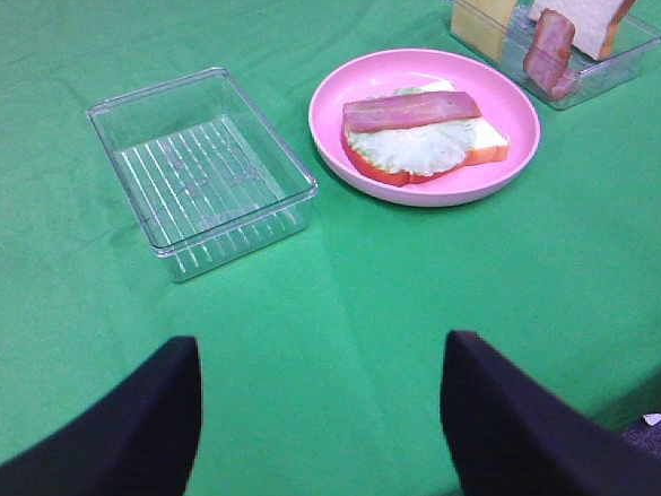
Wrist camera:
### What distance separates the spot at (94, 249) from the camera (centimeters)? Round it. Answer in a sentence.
The spot at (94, 249) sits about 45 cm away.

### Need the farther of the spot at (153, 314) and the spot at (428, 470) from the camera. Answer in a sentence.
I'd go with the spot at (153, 314).

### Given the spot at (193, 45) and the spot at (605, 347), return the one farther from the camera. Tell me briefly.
The spot at (193, 45), I'd say.

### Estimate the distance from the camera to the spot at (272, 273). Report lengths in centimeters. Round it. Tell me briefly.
Approximately 44 cm.

